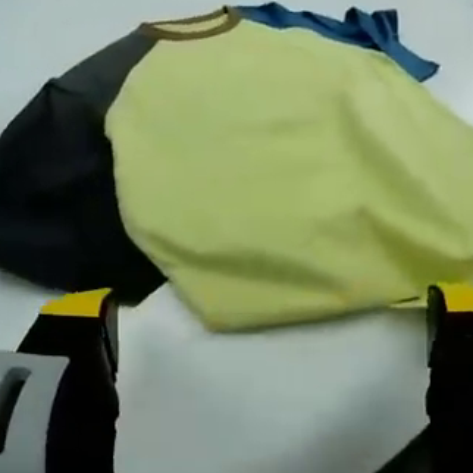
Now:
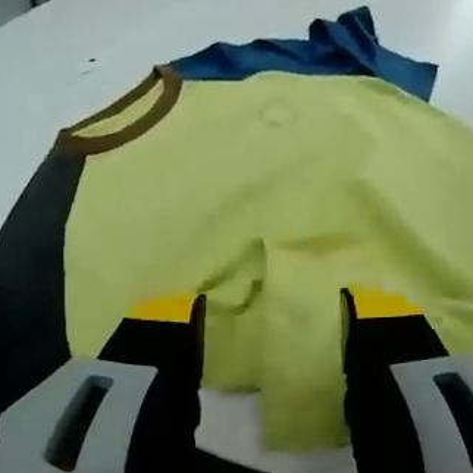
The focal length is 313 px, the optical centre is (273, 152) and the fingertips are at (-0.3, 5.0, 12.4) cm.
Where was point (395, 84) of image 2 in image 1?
[395, 61]
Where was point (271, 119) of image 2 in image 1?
[295, 58]
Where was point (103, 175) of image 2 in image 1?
[168, 52]
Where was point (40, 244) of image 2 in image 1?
[107, 79]
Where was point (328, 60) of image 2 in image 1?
[352, 37]
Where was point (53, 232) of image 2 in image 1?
[119, 74]
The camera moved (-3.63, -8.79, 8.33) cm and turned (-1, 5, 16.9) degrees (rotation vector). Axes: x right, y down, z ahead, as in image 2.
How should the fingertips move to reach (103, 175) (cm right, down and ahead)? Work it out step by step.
In image 1: (168, 52)
Lens distortion: too large to triangulate
Depth by eye ≈ 21.1 cm
Right of the camera ≈ -12.8 cm
Down from the camera ≈ 1.7 cm
Offset = (right, down, depth) - fingertips = (-12.8, 1.7, 21.1) - (-0.3, 5.0, 12.4) = (-12.5, -3.3, 8.7) cm
Is that point where the fingertips would close? no
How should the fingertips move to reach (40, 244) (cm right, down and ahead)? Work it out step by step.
In image 1: (107, 79)
Lens distortion: too large to triangulate
Depth by eye ≈ 16.5 cm
Right of the camera ≈ -16.1 cm
Down from the camera ≈ 6.4 cm
Offset = (right, down, depth) - fingertips = (-16.1, 6.4, 16.5) - (-0.3, 5.0, 12.4) = (-15.8, 1.4, 4.1) cm
Is that point where the fingertips would close? no
